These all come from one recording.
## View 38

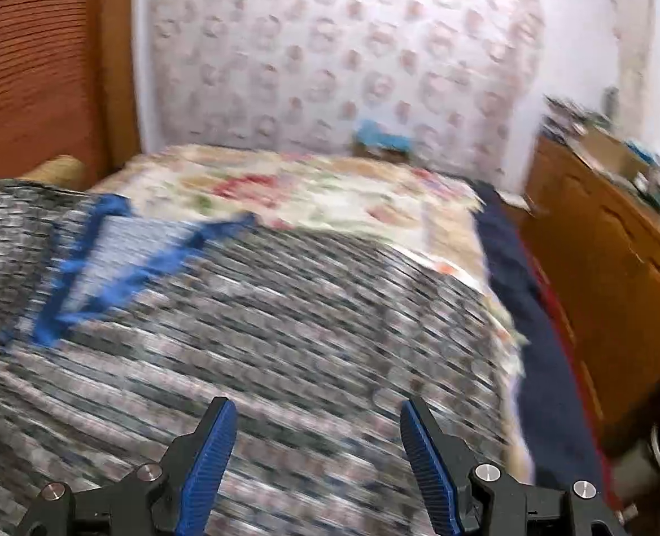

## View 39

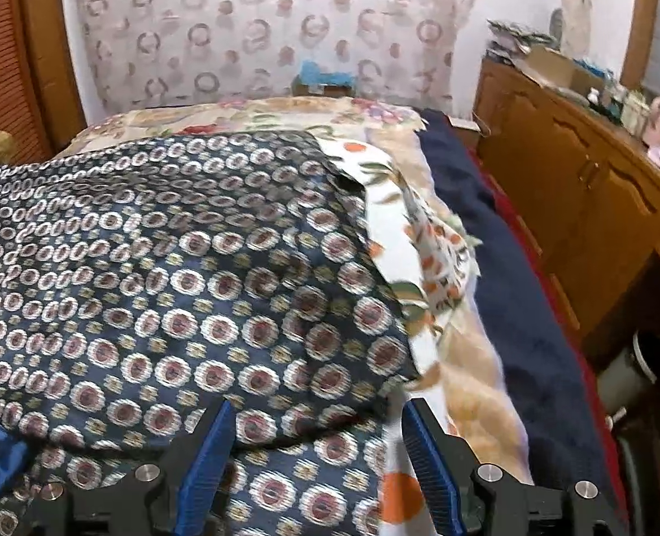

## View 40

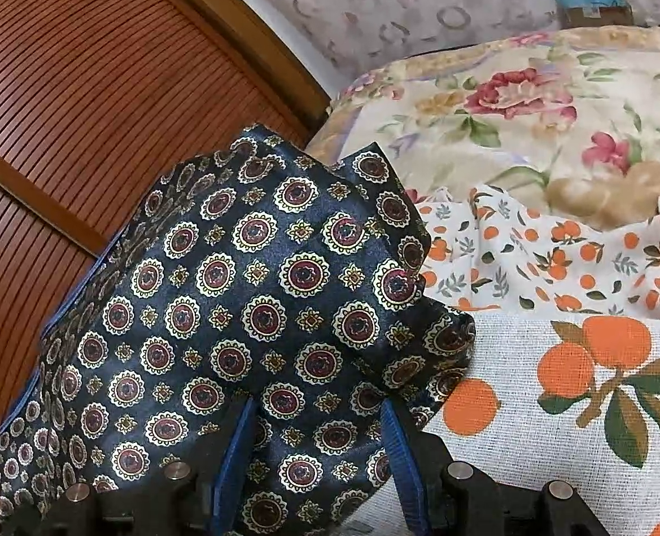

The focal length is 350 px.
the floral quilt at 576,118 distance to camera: 18.6 in
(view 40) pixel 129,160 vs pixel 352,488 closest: Pixel 352,488
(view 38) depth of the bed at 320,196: 44.0 in
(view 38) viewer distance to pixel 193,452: 3.1 in
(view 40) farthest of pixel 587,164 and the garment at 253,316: Pixel 587,164
